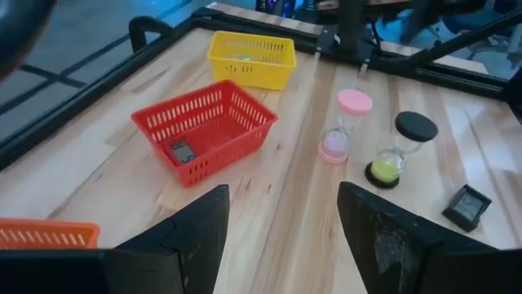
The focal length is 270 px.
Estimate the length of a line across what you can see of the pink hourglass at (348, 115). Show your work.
True span ≈ 10.6 cm
Edge pixels: (331, 162), (358, 90)
Span in the image = √((358 - 331)² + (162 - 90)²) = 77 px
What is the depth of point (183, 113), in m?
0.371
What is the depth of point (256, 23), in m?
0.670
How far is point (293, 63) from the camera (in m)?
0.464
